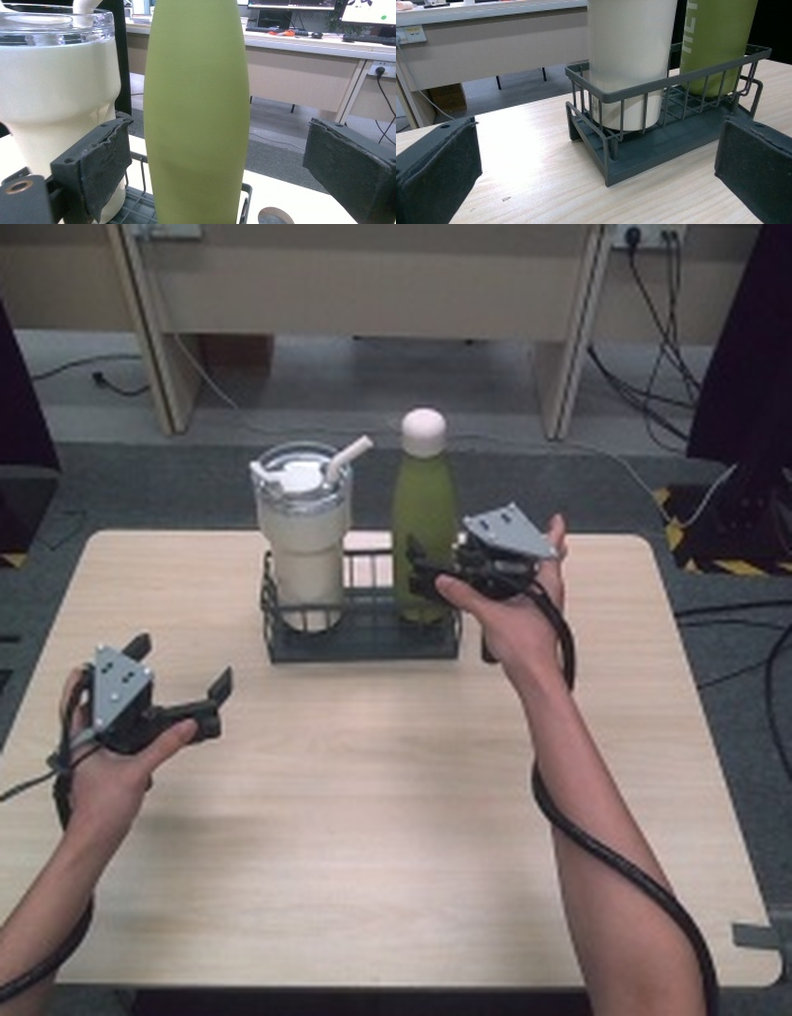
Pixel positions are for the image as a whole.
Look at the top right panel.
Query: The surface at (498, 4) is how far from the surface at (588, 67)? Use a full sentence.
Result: distance from the surface at (588, 67) to the surface at (498, 4) is roughly 1236 millimeters
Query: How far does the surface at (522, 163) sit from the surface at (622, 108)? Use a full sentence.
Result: The estimated distance from the surface at (522, 163) to the surface at (622, 108) is 139 millimeters.
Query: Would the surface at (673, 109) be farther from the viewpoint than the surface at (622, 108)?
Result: yes
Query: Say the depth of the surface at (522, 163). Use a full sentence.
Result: The surface at (522, 163) lies at roughly 281 millimeters from the camera.
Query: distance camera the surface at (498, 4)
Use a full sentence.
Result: The surface at (498, 4) is at a depth of 1269 millimeters.
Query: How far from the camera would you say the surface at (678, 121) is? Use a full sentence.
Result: The camera is separated from the surface at (678, 121) by 311 millimeters.
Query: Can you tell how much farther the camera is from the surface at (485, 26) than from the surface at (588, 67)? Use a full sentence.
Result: From the viewpoint, the surface at (485, 26) is farther than the surface at (588, 67) by approximately 1008 millimeters.
